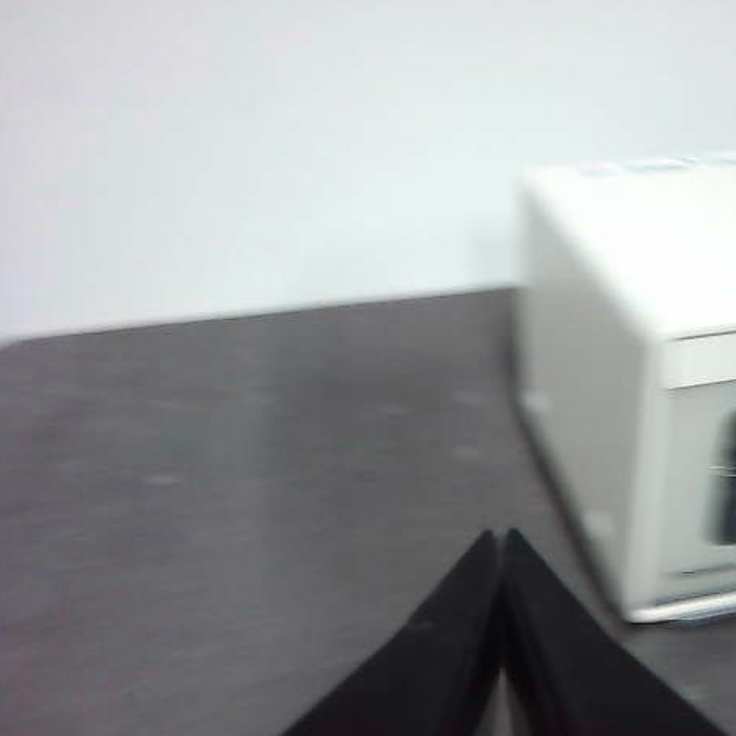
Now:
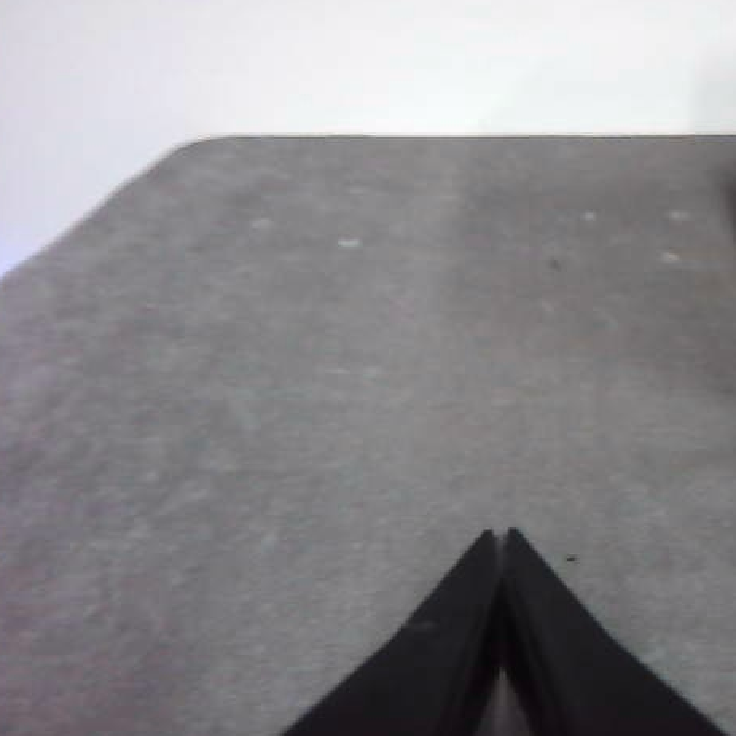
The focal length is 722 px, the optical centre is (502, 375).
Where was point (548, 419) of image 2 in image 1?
hidden
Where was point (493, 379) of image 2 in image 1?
[322, 636]
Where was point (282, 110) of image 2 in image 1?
[70, 311]
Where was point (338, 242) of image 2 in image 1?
[153, 482]
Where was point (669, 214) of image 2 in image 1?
[461, 397]
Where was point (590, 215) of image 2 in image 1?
[392, 408]
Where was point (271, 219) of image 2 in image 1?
[78, 457]
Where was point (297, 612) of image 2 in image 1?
out of view
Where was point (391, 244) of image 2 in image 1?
[207, 475]
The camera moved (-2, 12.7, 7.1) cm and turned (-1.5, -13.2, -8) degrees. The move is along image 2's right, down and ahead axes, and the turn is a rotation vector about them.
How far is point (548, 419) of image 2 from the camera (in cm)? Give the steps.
In image 1: hidden, so can't triangulate
Depth by eye ≈ 33.6 cm
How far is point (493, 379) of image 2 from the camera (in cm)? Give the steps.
In image 1: (322, 636)
Lens distortion: small
With the camera's turn undone = (322, 636) rotated by (1.5, 13.2, 8) degrees = (461, 591)
Shift in y = 591 − 379 = 212 px
Pixels from centre = 591 − 375 = 216 px
Depth = (focal length × move down − pixels from centre × move ahead) / shift = (722 × 12.7 − 216 × 7.1) / 212 = (9169.4 − 1533.6) / 212 = 7635.8 / 212 = 36.0 cm
